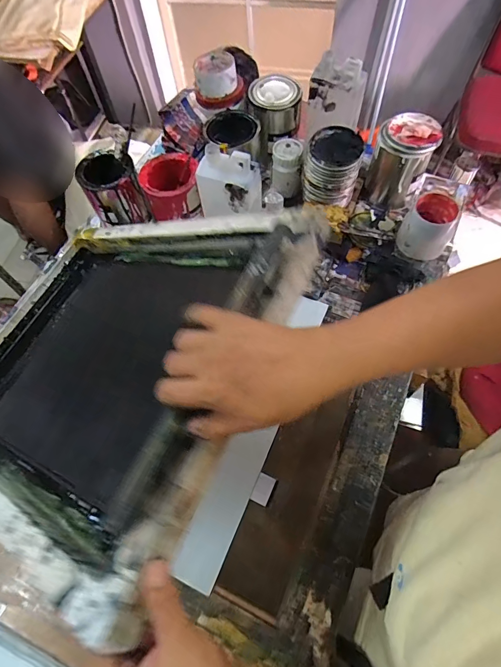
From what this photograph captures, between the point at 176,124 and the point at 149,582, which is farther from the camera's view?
the point at 176,124

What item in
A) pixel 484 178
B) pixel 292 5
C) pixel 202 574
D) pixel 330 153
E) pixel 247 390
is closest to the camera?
pixel 247 390

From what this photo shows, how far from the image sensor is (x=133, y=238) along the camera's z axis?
0.630m

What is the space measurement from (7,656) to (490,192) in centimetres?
236.9

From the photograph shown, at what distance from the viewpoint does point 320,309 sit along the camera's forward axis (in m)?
0.707

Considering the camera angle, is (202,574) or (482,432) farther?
(482,432)

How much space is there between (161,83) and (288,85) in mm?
1728

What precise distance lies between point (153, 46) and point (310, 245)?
2158 mm

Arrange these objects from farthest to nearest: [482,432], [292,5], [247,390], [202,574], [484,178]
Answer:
[484,178], [292,5], [482,432], [202,574], [247,390]

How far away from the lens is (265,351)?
11.50 inches

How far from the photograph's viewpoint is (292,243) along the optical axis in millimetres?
426

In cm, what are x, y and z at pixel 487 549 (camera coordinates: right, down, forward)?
(17.1, 15.6, 26.8)

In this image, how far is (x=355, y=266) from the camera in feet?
2.435

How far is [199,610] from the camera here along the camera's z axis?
51.5 cm

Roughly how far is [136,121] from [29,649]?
2467 millimetres

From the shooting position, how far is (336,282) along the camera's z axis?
0.733 meters

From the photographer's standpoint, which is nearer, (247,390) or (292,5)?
(247,390)

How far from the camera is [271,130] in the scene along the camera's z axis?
789 mm

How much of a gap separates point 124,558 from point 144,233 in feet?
1.557

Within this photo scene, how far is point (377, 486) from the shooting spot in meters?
0.574

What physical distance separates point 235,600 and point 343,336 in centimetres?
44.6

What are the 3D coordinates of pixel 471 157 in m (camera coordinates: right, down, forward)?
(1.116, -0.887, 1.874)

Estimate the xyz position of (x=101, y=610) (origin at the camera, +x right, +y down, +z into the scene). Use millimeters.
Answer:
(-113, 210, 281)
